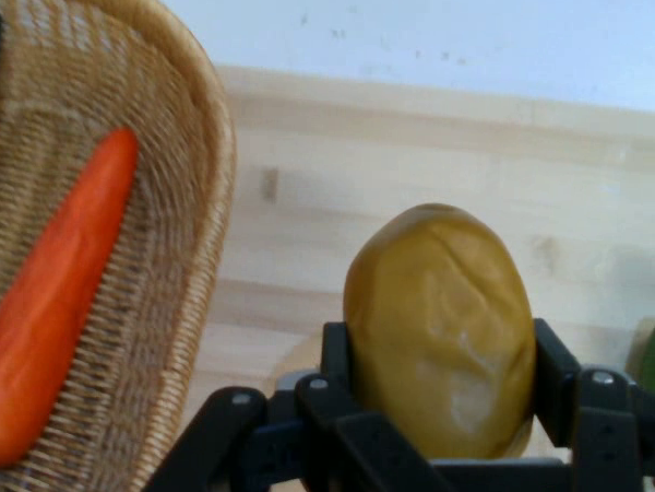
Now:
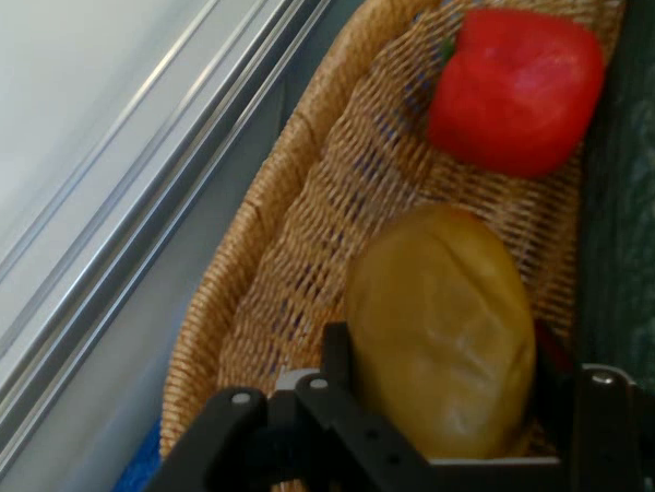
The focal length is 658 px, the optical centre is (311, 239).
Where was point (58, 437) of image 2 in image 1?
out of view
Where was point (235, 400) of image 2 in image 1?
on the gripper
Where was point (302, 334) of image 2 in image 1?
out of view
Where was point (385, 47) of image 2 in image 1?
out of view
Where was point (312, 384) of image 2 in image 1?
on the gripper
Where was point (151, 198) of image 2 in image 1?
out of view
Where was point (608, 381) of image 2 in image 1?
on the gripper
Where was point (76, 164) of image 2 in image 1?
out of view
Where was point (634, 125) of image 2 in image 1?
out of view
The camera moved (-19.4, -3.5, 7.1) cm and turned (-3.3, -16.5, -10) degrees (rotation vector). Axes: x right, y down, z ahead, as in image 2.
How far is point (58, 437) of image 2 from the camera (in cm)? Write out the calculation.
Same point in image 1: out of view, so can't triangulate
Estimated depth ≈ 43.1 cm
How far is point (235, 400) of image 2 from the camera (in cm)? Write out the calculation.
Same point in image 1: it moves with the camera, so can't triangulate
Estimated depth ≈ 13.2 cm
